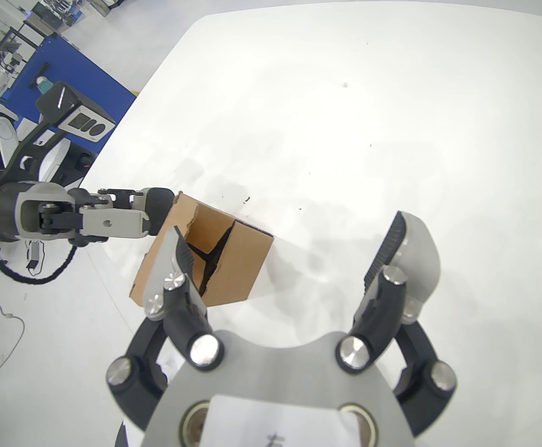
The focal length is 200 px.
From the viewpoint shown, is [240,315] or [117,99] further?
[117,99]

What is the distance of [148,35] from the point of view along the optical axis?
2536 millimetres

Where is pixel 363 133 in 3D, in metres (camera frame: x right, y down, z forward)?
(0.105, -0.106, 0.244)

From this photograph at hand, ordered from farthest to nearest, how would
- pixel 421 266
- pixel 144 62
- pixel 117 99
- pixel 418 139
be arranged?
pixel 144 62 > pixel 117 99 > pixel 418 139 > pixel 421 266

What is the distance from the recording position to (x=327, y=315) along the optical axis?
0.649 ft

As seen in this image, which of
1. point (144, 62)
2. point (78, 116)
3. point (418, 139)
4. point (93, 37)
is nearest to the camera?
point (78, 116)

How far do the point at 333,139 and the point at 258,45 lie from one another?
287 millimetres

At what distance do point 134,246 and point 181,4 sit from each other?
3.88 m

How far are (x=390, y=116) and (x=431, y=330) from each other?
0.23m

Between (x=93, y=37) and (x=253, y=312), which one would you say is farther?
(x=93, y=37)

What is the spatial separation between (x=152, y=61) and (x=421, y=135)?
308.5 centimetres

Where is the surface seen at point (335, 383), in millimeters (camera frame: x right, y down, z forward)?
(14, 41, 50)

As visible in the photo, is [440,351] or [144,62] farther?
[144,62]

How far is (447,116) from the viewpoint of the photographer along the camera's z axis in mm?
215

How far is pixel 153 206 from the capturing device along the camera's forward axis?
22.1 centimetres

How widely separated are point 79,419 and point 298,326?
205.6 cm

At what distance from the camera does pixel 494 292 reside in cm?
15.7

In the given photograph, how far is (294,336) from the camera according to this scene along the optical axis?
7.98 inches

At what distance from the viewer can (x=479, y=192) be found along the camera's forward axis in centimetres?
18.3

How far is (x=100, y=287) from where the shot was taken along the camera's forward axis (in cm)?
143.8

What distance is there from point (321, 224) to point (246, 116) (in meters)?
0.22

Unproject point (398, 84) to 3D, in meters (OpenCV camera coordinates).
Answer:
(0.153, -0.173, 0.248)

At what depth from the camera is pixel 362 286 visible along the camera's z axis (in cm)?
19.5
